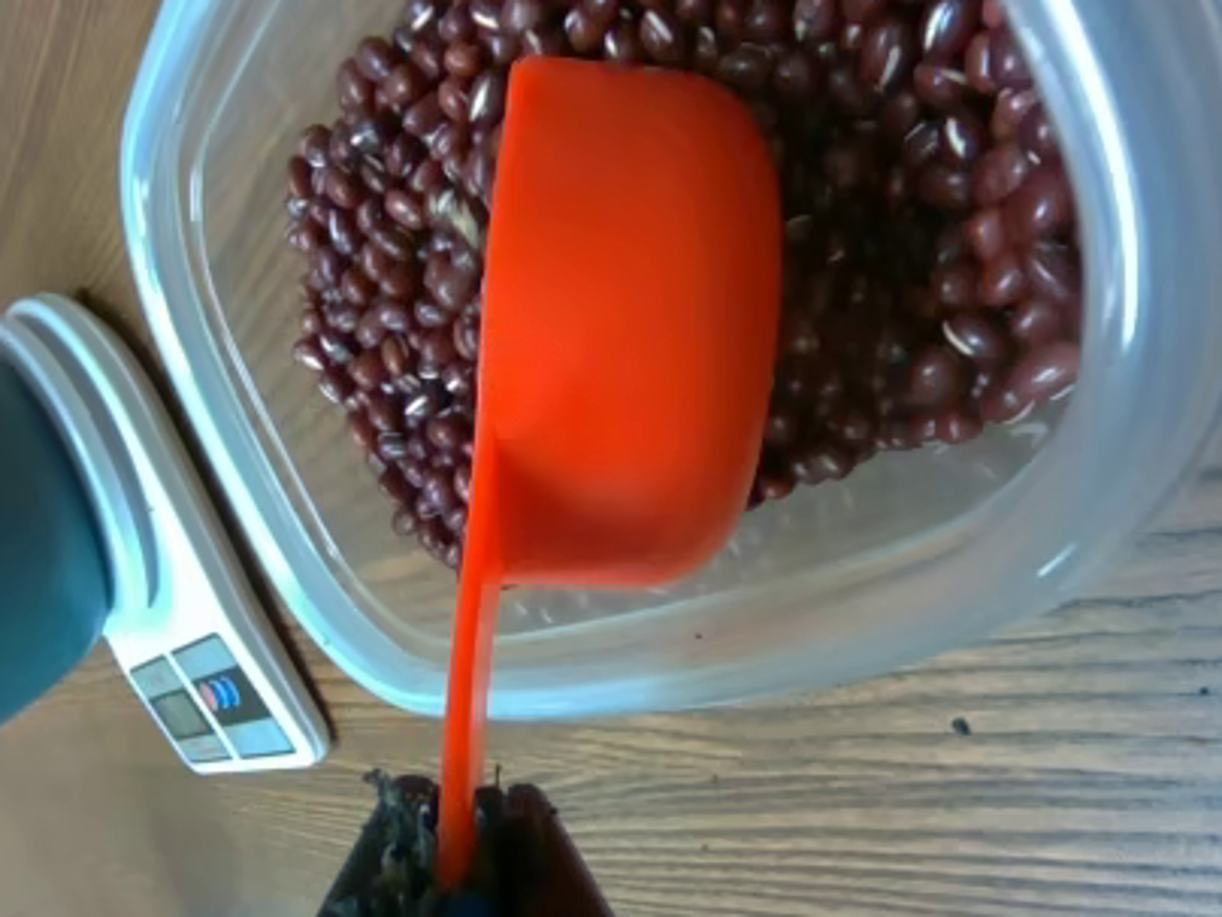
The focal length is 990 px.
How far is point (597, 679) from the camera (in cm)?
12.8
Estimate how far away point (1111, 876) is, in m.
0.165
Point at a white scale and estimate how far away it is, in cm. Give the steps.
Position in the image: (192, 637)
Edges: (21, 301), (261, 770)
Size in the image = sqrt((261 - 21)**2 + (770 - 301)**2) = 527 px
Real size ~ 21.3 cm
Depth = focal length * real size / size in the image = 990 * 21.3 / 527 = 40.0 cm
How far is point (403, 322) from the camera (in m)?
0.172
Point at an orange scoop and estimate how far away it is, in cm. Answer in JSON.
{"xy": [636, 204], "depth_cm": 10.3}
